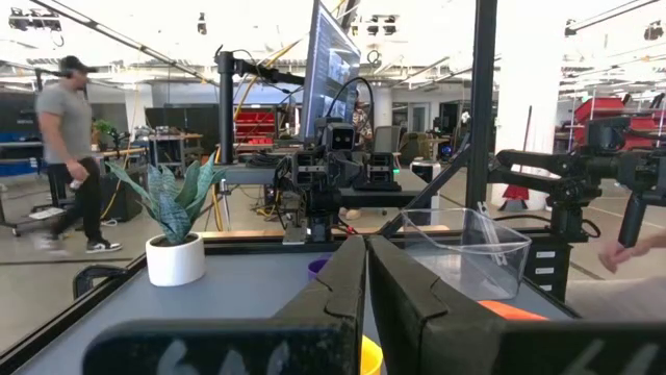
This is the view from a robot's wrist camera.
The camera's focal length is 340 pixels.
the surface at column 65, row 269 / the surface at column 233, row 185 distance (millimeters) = 2379
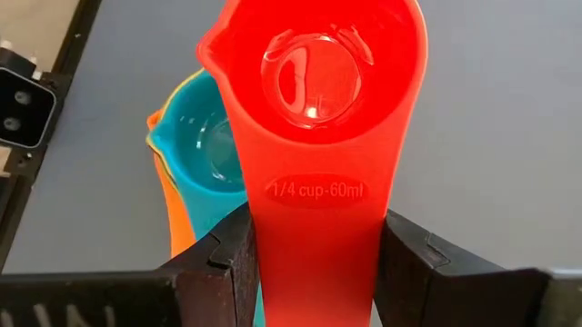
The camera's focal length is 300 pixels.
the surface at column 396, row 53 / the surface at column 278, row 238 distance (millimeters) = 58
